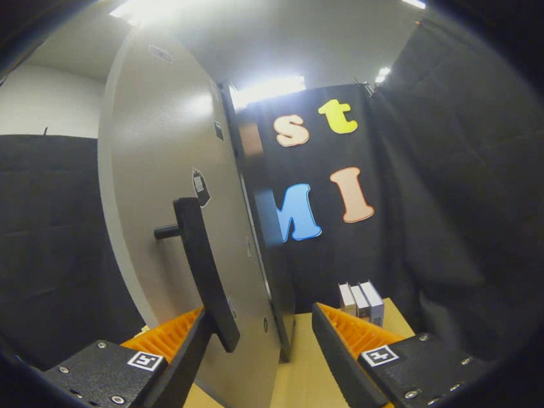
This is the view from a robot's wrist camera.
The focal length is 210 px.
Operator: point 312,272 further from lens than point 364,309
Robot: yes
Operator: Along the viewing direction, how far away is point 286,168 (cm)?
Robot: ~109.6 centimeters
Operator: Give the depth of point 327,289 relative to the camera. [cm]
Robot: ~98.9 centimeters
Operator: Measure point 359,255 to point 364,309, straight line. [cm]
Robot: ~57.1 centimeters
